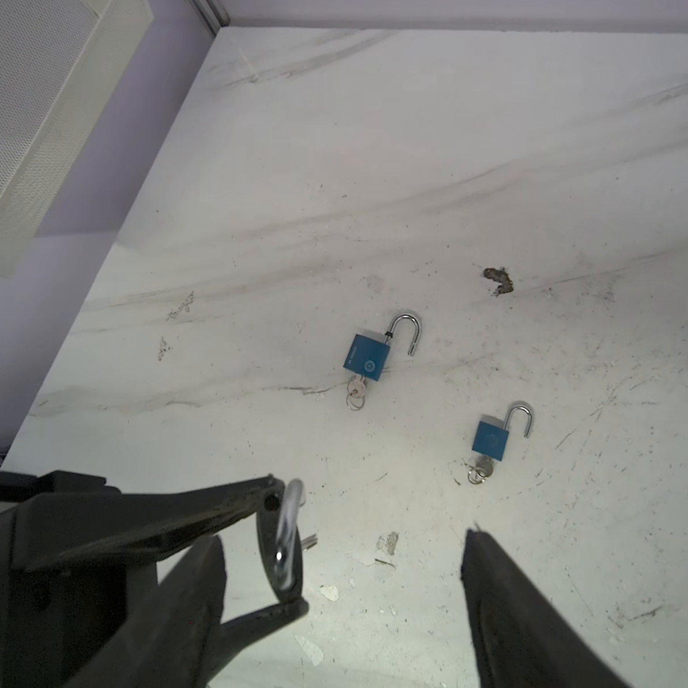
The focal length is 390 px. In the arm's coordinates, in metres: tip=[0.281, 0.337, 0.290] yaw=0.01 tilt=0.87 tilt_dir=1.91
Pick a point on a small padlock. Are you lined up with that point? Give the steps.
Small padlock: at (492, 435)
Where the gripper would land, going straight down: (447, 501)
Error right in the image ≈ 0.041 m
Error up in the image ≈ 0.049 m
Image right, in the arm's axes = (cos(yaw), sin(yaw)) = (cos(0.01), sin(0.01)) = (1.000, 0.010)
Image up, in the arm's axes = (-sin(yaw), cos(yaw)) = (-0.010, 1.000)
Move = error right · image right + error up · image up = 0.041 · (1.000, 0.010) + 0.049 · (-0.010, 1.000) = (0.041, 0.049) m
New position = tip + move = (0.281, 0.337) + (0.041, 0.049) = (0.322, 0.386) m
Length of the move = √(0.041² + 0.049²) = 0.064 m
Lined up (within 0.02 m)? 0.064 ≥ 0.02, so no
